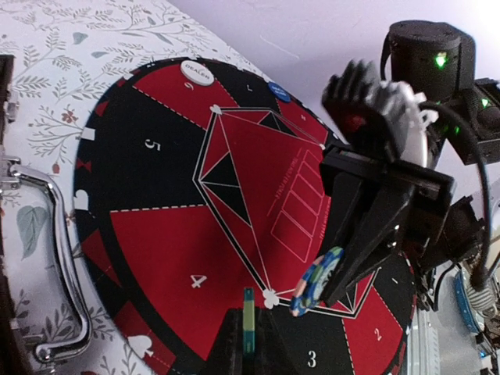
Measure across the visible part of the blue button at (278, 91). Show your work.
Real size ≈ 4.9 cm
Edge pixels: (268, 83), (290, 101)
Apparent size = √((290 − 268)² + (101 − 83)²) = 28 px
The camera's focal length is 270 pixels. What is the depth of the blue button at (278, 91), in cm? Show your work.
Depth = focal length × real size ÷ apparent size = 270 × 4.9 ÷ 28 = 47.2 cm
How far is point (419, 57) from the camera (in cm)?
14.4
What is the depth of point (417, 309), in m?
0.328
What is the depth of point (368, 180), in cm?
15.9
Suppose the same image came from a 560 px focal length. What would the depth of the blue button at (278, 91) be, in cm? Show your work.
Depth = focal length × real size ÷ apparent size = 560 × 4.9 ÷ 28 = 98.0 cm
